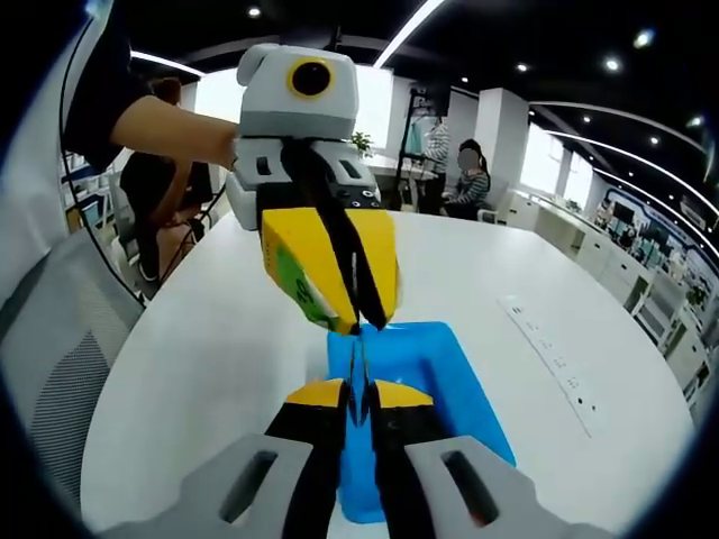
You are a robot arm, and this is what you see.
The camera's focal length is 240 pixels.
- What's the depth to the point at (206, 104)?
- The depth is 2.86 m.
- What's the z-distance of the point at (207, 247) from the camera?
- Depth: 0.41 m.
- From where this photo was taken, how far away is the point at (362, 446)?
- 0.16 m, roughly.
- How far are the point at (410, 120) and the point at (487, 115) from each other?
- My estimate is 2.78 m.
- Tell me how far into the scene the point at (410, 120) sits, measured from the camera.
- It's about 1.56 m away.
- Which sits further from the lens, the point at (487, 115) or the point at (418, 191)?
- I'd go with the point at (487, 115).
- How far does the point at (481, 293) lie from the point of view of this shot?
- I'd say 0.38 m.
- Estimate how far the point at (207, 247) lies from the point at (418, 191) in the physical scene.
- Best guess: 2.12 m.
